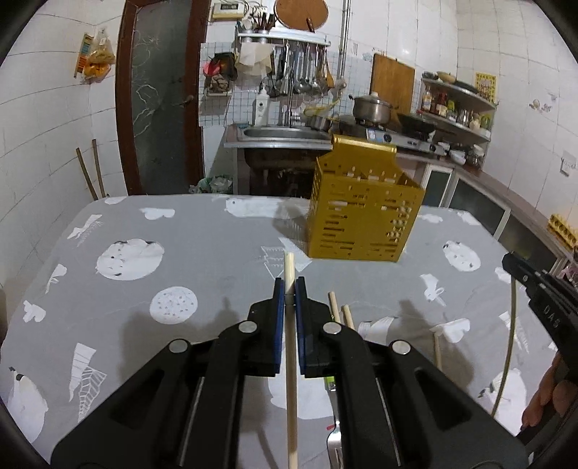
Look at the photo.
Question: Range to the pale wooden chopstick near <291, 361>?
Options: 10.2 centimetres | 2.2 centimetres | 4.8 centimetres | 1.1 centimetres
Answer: 10.2 centimetres

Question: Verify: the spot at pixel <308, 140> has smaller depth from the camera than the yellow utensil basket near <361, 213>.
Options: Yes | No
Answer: No

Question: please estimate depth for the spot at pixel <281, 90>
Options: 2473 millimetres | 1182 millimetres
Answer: 1182 millimetres

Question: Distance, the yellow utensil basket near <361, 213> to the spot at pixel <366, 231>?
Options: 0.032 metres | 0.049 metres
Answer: 0.032 metres

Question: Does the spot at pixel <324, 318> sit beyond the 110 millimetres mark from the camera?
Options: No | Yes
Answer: No

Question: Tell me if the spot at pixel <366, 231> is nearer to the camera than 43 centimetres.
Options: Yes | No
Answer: Yes

